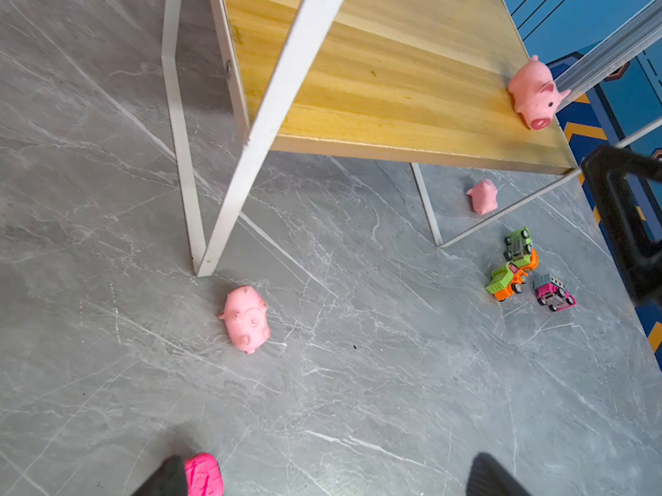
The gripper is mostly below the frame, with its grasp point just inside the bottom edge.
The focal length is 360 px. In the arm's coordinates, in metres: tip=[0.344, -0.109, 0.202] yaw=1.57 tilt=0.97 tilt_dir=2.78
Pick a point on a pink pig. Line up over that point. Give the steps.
Pink pig: pixel (533, 92)
Where the gripper would land: (208, 456)
Offset right in the image: about 0.177 m
Offset up in the image: about 0.229 m
Image right, in the arm's axes = (cos(yaw), sin(yaw)) = (cos(1.57), sin(1.57)) = (0.001, 1.000)
Image up, in the arm's axes = (-sin(yaw), cos(yaw)) = (-1.000, 0.001)
Move = offset right * image right + offset up * image up = 0.177 * (0.001, 1.000) + 0.229 * (-1.000, 0.001) = (-0.229, 0.177) m
New position = tip + move = (0.344, -0.109) + (-0.229, 0.177) = (0.115, 0.068) m
Length of the move = sqrt((-0.229)^2 + 0.177^2) = 0.289 m
Lined up before moving (within 0.02 m)? 0.289 >= 0.02, so no
